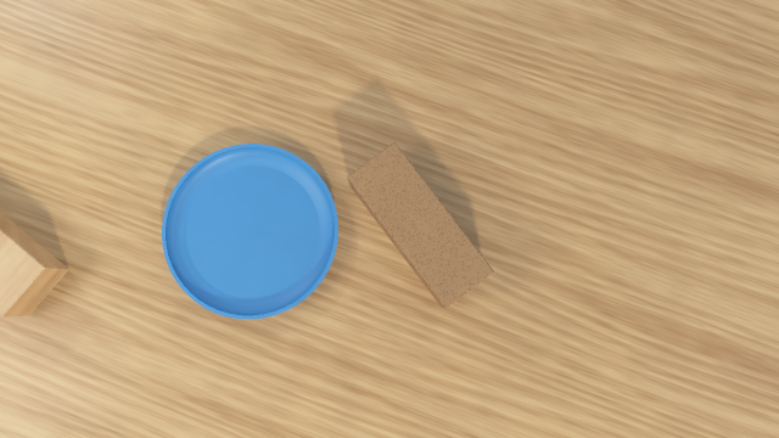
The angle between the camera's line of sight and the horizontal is 83°.
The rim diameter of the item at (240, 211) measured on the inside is 137 mm.
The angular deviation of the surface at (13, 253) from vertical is 89°.
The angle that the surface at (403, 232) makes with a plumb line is 90°.
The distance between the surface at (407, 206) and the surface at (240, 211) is 145 mm.
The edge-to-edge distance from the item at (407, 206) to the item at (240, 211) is 17 mm.
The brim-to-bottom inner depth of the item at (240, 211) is 11 mm.
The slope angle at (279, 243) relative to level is 0°.
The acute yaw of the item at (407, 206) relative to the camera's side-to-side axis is 53°.
